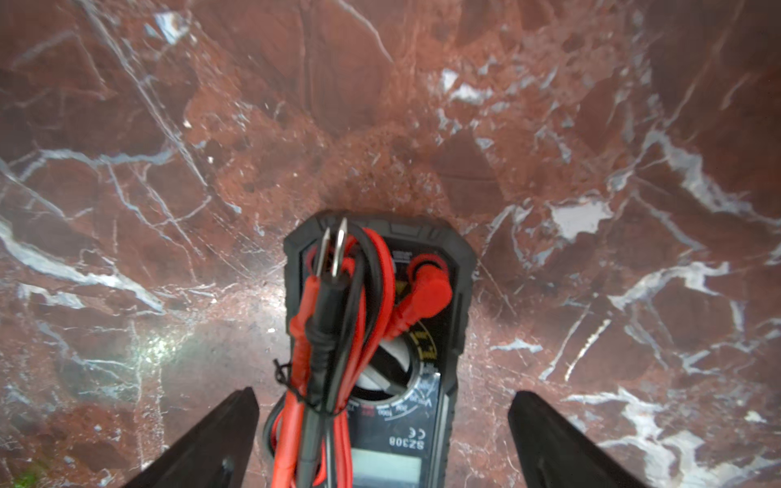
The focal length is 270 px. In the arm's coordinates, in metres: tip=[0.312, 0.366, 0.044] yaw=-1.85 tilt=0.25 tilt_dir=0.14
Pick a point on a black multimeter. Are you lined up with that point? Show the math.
Black multimeter: at (402, 399)
Going straight down, the gripper lands at: (384, 389)
Gap right in the picture ≈ 0.006 m
Gap up in the picture ≈ -0.004 m
Picture right, in the arm's axes = (cos(yaw), sin(yaw)) = (cos(-1.85), sin(-1.85)) = (-0.276, -0.961)
Picture up, in the arm's axes = (-sin(yaw), cos(yaw)) = (0.961, -0.276)
Move = gap right * picture right + gap up * picture up = 0.006 * (-0.276, -0.961) + (-0.004) * (0.961, -0.276) = (-0.005, -0.005) m
New position = tip + move = (0.312, 0.366) + (-0.005, -0.005) = (0.307, 0.361) m
Length of the move = sqrt((-0.005)^2 + (-0.005)^2) = 0.007 m
Lined up (within 0.02 m)? 0.007 < 0.02, so yes
